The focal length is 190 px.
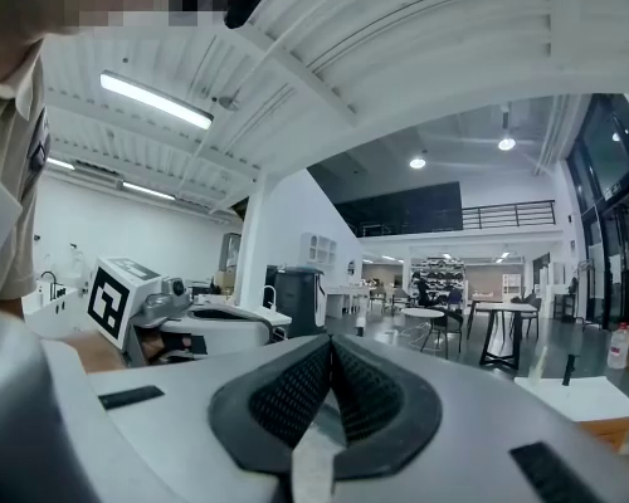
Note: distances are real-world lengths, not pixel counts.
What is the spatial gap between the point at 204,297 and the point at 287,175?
2.20 meters

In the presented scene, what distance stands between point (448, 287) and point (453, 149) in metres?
5.18

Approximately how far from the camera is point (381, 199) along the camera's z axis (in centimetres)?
856.1

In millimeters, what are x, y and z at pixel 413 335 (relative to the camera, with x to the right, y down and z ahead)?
(1871, 1648, 3222)

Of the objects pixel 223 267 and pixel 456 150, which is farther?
pixel 456 150

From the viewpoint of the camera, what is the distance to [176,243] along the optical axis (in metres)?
4.61

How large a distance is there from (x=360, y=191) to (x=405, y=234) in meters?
3.18

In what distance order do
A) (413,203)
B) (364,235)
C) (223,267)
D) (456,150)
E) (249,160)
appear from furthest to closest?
(364,235) → (413,203) → (456,150) → (223,267) → (249,160)

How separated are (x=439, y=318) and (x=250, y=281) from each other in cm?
264.2

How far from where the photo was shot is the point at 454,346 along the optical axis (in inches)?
96.09

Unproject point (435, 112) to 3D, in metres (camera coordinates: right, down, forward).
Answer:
(0.977, -1.142, 1.137)

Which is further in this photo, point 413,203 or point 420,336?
point 413,203

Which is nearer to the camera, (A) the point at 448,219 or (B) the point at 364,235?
(A) the point at 448,219

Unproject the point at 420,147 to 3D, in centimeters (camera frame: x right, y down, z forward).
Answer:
(406.7, -402.4, 604.0)

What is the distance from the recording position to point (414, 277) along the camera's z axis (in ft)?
21.94

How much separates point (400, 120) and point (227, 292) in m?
3.37

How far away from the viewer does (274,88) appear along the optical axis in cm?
141.8

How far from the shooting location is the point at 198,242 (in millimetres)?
4980

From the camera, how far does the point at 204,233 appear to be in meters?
5.09

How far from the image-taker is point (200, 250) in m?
5.02

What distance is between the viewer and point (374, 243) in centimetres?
783.8

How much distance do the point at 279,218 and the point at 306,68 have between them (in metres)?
2.79

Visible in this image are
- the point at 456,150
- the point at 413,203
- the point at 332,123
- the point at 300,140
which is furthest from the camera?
the point at 413,203
